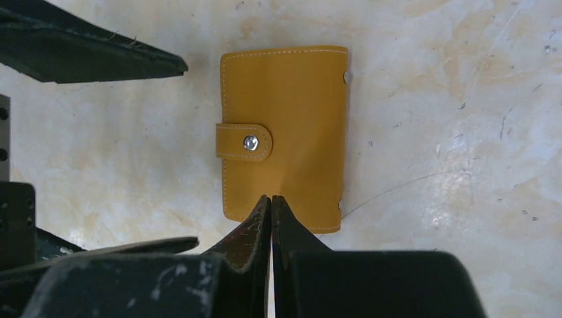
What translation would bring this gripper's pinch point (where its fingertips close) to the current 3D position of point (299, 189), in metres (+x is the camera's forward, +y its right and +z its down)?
(0.016, 0.015, -0.004)

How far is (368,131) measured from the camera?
16.7cm

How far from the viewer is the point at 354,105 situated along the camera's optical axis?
167mm

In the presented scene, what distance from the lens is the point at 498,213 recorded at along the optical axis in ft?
0.499

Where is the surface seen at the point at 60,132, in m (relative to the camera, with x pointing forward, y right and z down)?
(0.245, -0.191, -0.025)

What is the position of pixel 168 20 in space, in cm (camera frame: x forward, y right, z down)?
(19.7, -7.8, -9.8)

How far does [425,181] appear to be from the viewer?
161 millimetres

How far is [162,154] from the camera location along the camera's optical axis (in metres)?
0.215

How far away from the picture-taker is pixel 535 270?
0.150 metres

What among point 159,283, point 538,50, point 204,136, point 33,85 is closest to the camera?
point 159,283

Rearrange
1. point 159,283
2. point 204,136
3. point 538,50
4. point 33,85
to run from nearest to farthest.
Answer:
point 159,283 → point 538,50 → point 204,136 → point 33,85

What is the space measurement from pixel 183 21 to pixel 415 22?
0.146 metres

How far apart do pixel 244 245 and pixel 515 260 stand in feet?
0.514

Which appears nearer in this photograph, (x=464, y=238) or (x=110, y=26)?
(x=464, y=238)

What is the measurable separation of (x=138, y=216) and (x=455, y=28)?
0.251m

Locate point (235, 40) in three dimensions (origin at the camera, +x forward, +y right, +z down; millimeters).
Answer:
(184, -29, -78)

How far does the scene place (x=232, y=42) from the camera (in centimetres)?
18.5

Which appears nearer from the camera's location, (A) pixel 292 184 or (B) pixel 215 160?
(A) pixel 292 184

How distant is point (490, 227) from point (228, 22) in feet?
0.644

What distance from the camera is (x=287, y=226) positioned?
0.099 meters

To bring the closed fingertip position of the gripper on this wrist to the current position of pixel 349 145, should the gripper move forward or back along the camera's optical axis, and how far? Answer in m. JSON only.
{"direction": "forward", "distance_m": 0.023}

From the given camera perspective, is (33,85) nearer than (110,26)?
No

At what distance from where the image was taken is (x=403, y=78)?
15.7cm

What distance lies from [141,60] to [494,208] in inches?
7.70

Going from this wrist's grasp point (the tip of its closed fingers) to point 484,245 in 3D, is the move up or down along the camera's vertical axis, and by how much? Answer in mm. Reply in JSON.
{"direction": "down", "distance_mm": 26}

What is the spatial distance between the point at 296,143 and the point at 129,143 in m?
0.142

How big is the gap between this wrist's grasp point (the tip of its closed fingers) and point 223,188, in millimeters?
50
